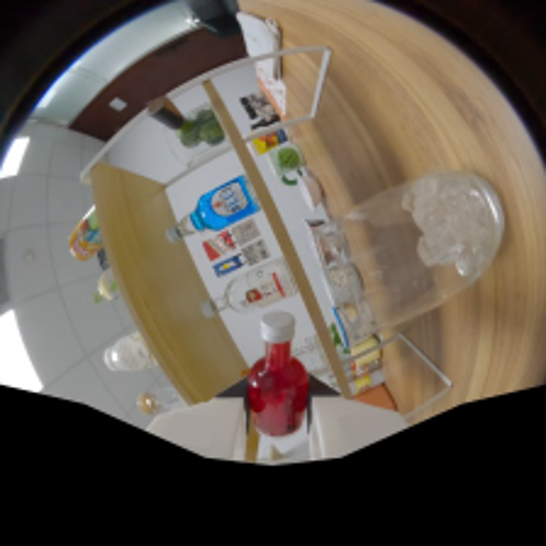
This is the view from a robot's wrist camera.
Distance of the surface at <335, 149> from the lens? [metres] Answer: About 0.324m from the camera.
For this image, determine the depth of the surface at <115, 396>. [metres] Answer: Around 1.156m.
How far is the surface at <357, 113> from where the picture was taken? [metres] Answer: The depth is 0.191m.
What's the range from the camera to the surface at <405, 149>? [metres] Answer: The camera is 0.153m from the surface at <405, 149>.
